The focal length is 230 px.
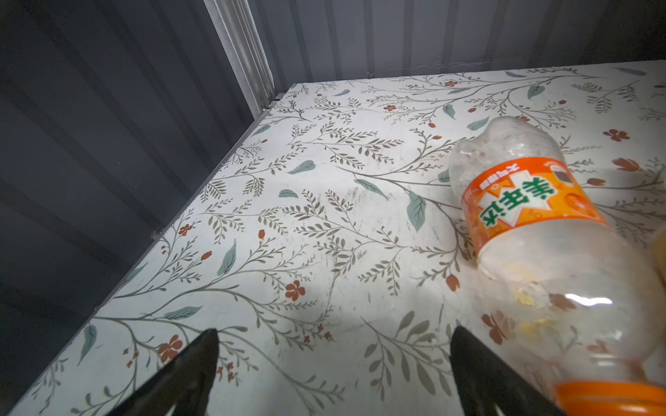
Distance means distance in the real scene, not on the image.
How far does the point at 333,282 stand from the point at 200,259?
0.400 ft

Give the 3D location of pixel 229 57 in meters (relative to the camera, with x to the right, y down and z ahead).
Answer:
(-0.174, -0.237, 0.392)

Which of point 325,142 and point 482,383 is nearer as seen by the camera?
point 482,383

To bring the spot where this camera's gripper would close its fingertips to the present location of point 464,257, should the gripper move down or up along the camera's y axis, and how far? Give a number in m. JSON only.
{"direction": "up", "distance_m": 0.019}

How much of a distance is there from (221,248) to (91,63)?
0.217 metres

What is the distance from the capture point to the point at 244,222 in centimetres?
22.3

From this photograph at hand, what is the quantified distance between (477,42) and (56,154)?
1.629ft

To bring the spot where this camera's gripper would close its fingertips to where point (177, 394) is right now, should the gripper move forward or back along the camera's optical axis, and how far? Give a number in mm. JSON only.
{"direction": "back", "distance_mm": 21}

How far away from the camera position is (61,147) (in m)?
0.213

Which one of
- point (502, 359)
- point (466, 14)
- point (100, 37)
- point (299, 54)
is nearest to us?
point (502, 359)

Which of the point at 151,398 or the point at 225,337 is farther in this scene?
the point at 225,337

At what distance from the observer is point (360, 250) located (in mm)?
180

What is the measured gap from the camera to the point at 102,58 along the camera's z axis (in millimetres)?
236

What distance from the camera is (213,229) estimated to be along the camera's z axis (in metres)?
0.226

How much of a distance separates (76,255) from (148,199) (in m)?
0.084

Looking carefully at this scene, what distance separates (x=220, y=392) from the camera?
0.138 meters

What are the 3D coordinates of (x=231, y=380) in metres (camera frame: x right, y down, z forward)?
(-0.061, 0.097, 0.140)

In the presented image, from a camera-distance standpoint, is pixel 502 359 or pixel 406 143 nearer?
pixel 502 359

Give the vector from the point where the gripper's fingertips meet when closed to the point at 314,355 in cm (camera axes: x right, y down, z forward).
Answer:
(-1.1, 3.2, 4.7)

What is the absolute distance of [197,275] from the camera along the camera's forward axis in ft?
0.637

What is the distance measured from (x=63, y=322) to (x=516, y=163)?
1.309 ft

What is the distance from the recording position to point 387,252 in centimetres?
17.5

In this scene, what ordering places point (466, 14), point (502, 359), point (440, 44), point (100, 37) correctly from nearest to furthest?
1. point (502, 359)
2. point (100, 37)
3. point (466, 14)
4. point (440, 44)

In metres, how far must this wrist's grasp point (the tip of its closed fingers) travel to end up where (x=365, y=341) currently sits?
0.056

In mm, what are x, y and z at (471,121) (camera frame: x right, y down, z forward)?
(153, -89, 258)

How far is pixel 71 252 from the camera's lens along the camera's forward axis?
0.226 metres

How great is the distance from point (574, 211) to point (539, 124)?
0.175 metres
